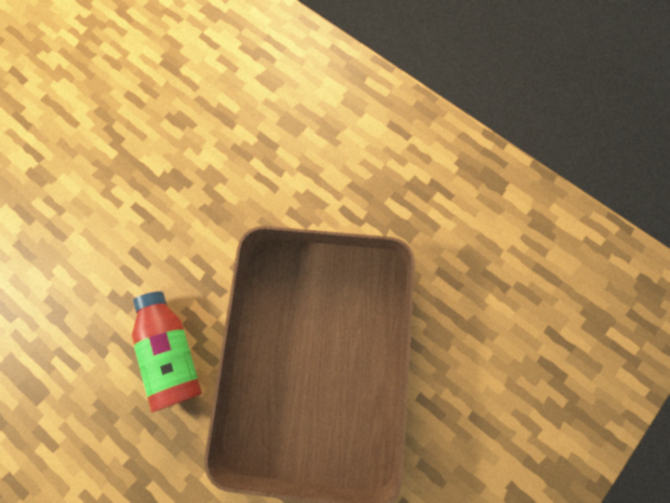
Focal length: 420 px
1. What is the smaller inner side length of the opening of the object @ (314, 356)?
0.17 meters
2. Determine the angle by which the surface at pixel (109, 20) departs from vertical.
90 deg
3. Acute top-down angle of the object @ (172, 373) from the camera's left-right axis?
69 deg
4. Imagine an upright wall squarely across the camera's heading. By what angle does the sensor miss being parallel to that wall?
77 deg
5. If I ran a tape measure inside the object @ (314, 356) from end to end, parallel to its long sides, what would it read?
0.24 meters
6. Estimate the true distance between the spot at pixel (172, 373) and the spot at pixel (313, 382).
0.14 meters
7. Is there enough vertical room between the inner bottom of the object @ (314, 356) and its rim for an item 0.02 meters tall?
yes
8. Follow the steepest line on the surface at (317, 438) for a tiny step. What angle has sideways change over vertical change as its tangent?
90 deg
